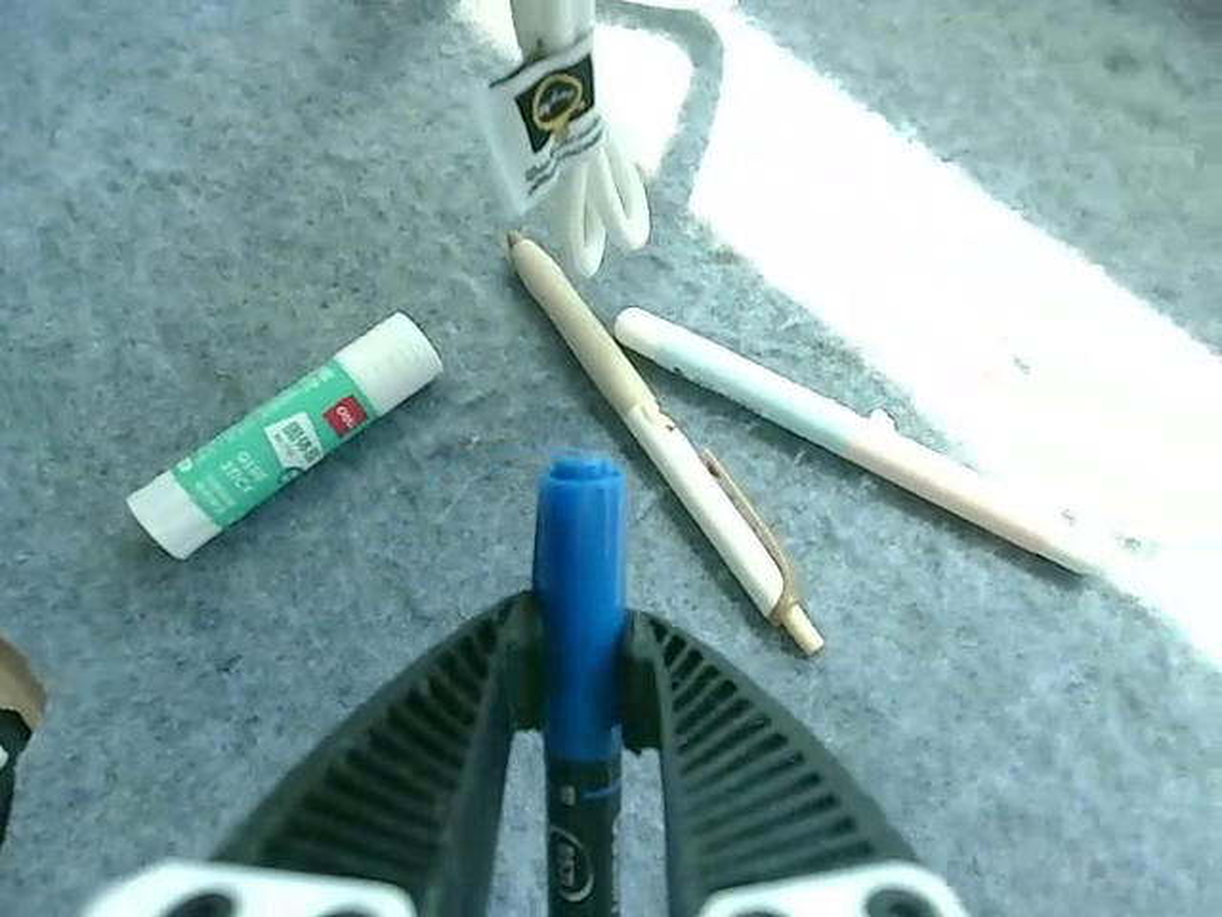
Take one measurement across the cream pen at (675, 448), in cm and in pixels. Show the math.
True size ≈ 13.9 cm
Edges: (521, 235), (819, 647)
Size in the image = √((819 − 521)² + (647 − 235)²) = 508 px
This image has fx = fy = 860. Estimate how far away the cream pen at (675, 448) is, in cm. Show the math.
Depth = focal length × true size / size in the image = 860 × 13.9 / 508 = 23.5 cm
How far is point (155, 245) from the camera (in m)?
0.249
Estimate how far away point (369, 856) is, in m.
0.080
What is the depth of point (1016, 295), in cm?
25.9
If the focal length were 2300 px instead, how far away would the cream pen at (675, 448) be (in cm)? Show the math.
Depth = focal length × true size / size in the image = 2300 × 13.9 / 508 = 62.9 cm
